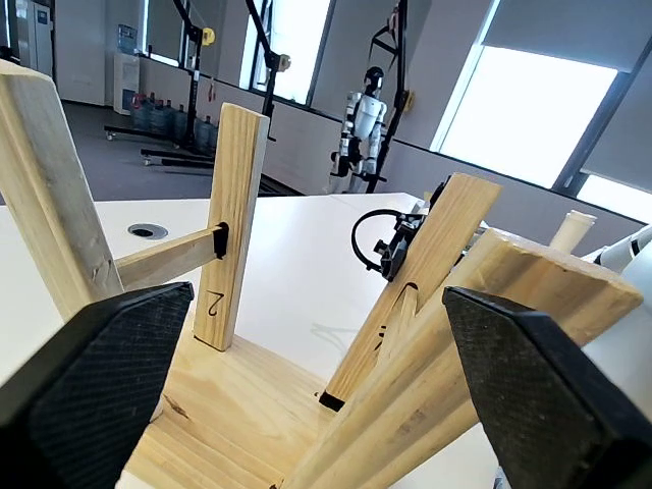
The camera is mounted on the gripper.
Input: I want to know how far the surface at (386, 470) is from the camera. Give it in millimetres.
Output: 147 millimetres
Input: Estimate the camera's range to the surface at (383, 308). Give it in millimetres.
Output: 266 millimetres
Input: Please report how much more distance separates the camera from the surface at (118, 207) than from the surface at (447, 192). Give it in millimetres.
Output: 317 millimetres
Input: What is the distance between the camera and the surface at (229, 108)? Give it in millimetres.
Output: 227 millimetres
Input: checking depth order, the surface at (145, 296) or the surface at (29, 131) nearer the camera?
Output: the surface at (145, 296)
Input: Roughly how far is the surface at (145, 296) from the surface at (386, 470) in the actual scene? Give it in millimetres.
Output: 135 millimetres
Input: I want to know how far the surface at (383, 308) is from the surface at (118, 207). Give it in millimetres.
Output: 527 millimetres
